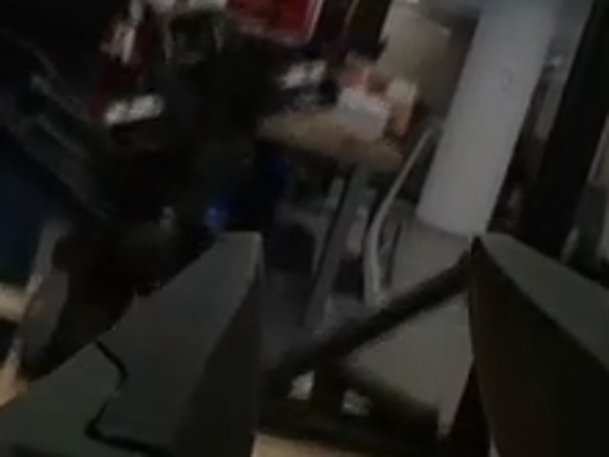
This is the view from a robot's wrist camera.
Not the pixel distance, the real one: how far is the spot at x=208, y=128 from the spot at x=403, y=15? Use a full sentence. The estimated distance from the spot at x=403, y=15 to the spot at x=208, y=128 is 4.52 metres.
Estimate the distance from the camera to the spot at x=208, y=128. Use a full sentence. The spot at x=208, y=128 has a depth from the camera of 0.64 metres.
The spot at x=296, y=180 closer than 2 metres to the lens? No.
Estimate depth: the spot at x=596, y=315. Use a full sentence. Seen from the camera, the spot at x=596, y=315 lies at a depth of 0.08 metres.
What distance is the spot at x=356, y=282 from the camera at? Use a full sentence. The depth at the spot at x=356, y=282 is 3.13 metres.
Need depth of the spot at x=188, y=397 from the camera. Use a full sentence. Relative to the camera, the spot at x=188, y=397 sits at a depth of 0.07 metres.
What's the z-distance of the spot at x=475, y=166 from the camera? Use a full sentence. The z-distance from the camera to the spot at x=475, y=166 is 5.21 metres.
